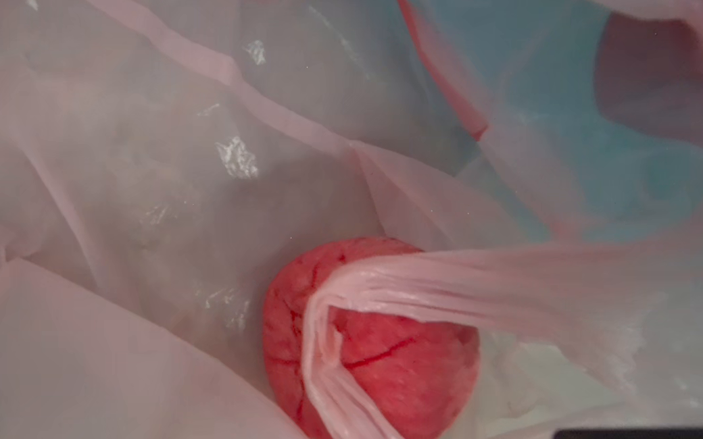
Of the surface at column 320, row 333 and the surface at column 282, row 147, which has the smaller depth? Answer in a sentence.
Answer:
Of the surface at column 320, row 333 and the surface at column 282, row 147, the shallower in depth is the surface at column 320, row 333.
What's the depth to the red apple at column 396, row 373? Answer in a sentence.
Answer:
The red apple at column 396, row 373 sits 5.5 inches from the camera.
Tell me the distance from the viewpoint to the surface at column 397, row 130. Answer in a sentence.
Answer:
Looking through the camera, the surface at column 397, row 130 is about 8.8 inches away.
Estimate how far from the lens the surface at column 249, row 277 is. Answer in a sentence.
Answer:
Measured from the camera, the surface at column 249, row 277 is 6.7 inches away.
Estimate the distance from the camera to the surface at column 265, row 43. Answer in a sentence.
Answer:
From the lens, the surface at column 265, row 43 is about 7.3 inches away.
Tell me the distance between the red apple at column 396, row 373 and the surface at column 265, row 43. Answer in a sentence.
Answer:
The 3D distance between the red apple at column 396, row 373 and the surface at column 265, row 43 comes to 5.0 inches.
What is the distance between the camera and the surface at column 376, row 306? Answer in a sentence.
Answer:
Along the camera's viewing axis, the surface at column 376, row 306 is 5.4 inches out.
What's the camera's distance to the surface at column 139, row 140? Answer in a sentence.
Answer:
In this image, the depth of the surface at column 139, row 140 is roughly 5.9 inches.
